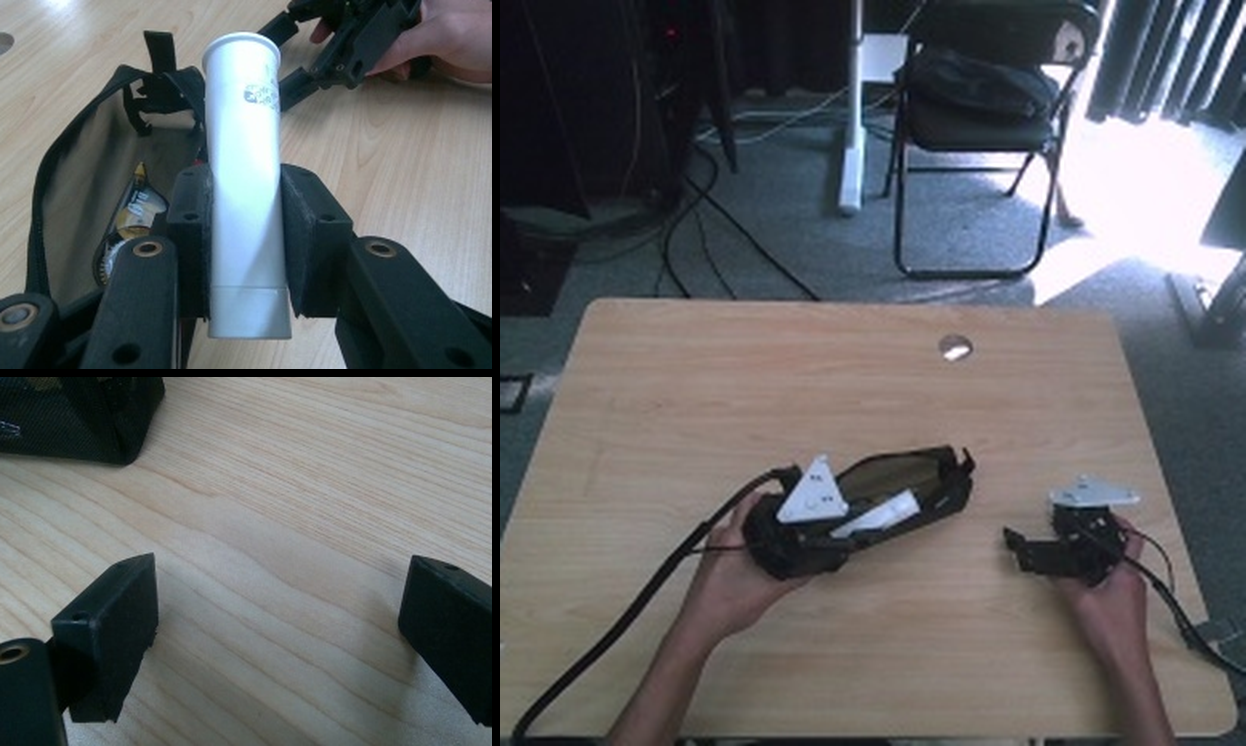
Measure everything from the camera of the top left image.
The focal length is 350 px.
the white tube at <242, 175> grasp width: 0.019 m
